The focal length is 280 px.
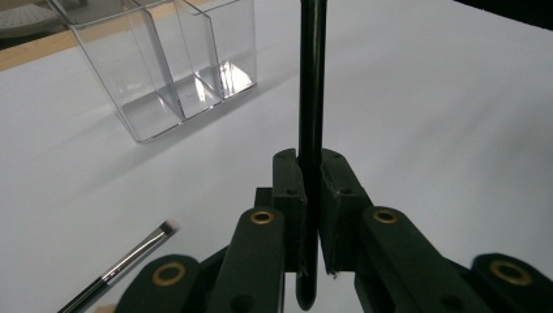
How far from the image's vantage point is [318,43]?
0.07m

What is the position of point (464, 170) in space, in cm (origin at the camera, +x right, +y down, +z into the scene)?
(14.7, 1.1, 22.1)

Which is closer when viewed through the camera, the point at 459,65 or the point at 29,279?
the point at 29,279

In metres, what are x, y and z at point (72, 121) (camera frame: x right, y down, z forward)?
(-0.183, -0.031, 0.252)

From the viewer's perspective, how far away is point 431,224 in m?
0.19

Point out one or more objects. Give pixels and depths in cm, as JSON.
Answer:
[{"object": "brush handle", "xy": [312, 78], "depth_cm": 7.4}, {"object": "organizer", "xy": [170, 59], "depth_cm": 20.4}]

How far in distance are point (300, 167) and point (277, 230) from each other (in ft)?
0.08

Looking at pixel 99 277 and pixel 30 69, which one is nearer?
pixel 99 277

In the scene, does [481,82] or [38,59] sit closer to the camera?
[481,82]

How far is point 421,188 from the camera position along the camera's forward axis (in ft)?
0.69

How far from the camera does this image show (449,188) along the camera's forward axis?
0.689ft

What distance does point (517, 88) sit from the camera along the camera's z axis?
0.28m

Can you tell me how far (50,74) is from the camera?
0.965ft

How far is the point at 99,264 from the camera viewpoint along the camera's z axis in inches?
6.83

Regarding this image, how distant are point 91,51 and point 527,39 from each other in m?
0.46

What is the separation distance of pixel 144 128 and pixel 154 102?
24mm

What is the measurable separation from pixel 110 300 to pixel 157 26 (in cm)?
17.0

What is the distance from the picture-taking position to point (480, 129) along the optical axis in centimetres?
24.9
